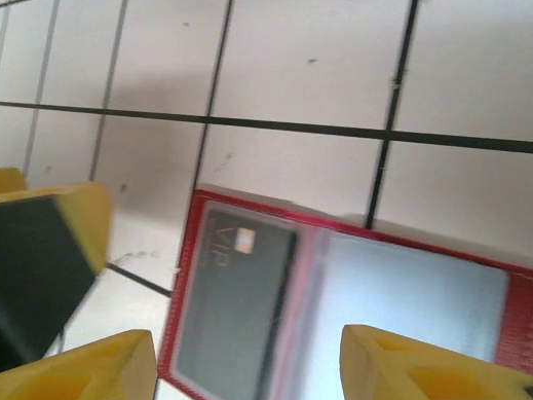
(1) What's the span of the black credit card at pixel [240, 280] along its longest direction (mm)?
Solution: 91
